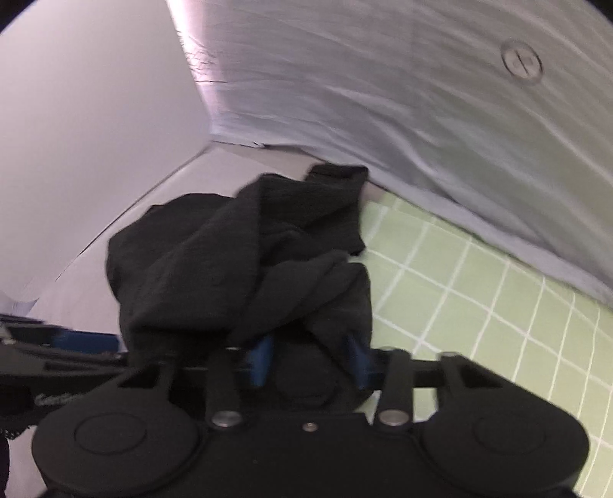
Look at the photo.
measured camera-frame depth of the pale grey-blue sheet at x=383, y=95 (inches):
9.2
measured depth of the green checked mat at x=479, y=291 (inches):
7.7
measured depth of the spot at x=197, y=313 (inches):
4.0
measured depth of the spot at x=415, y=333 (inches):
7.3
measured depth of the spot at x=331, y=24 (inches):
8.0
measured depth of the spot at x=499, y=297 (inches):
7.5
